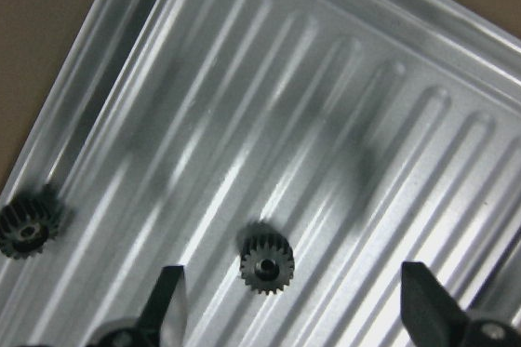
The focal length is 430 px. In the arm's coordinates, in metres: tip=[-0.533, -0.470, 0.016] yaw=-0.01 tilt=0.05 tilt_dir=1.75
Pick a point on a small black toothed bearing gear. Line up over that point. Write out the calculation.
Small black toothed bearing gear: at (265, 260)
Where the gripper would land: (290, 272)
Gap right in the picture ~ -0.010 m
Gap up in the picture ~ 0.003 m
Picture right, in the arm's axes = (cos(yaw), sin(yaw)) = (cos(-0.01), sin(-0.01)) = (1.000, -0.010)
Picture up, in the arm's axes = (-sin(yaw), cos(yaw)) = (0.010, 1.000)
Move = gap right * picture right + gap up * picture up = -0.010 * (1.000, -0.010) + 0.003 * (0.010, 1.000) = (-0.010, 0.003) m
Goal = tip + move = (-0.533, -0.470) + (-0.010, 0.003) = (-0.543, -0.467) m
Length of the move = sqrt((-0.010)**2 + 0.003**2) = 0.010 m
Lined up before the move (within 0.02 m)? 0.010 < 0.02, so yes
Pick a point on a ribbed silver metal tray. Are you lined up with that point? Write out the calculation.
Ribbed silver metal tray: at (332, 87)
Where the gripper would land: (290, 272)
Gap right in the picture ~ 0.018 m
Gap up in the picture ~ 0.071 m
Picture right, in the arm's axes = (cos(yaw), sin(yaw)) = (cos(-0.01), sin(-0.01)) = (1.000, -0.010)
Picture up, in the arm's axes = (-sin(yaw), cos(yaw)) = (0.010, 1.000)
Move = gap right * picture right + gap up * picture up = 0.018 * (1.000, -0.010) + 0.071 * (0.010, 1.000) = (0.019, 0.071) m
Goal = tip + move = (-0.533, -0.470) + (0.019, 0.071) = (-0.514, -0.399) m
Length of the move = sqrt(0.019**2 + 0.071**2) = 0.073 m
Lined up (within 0.02 m)? 0.073 >= 0.02, so no
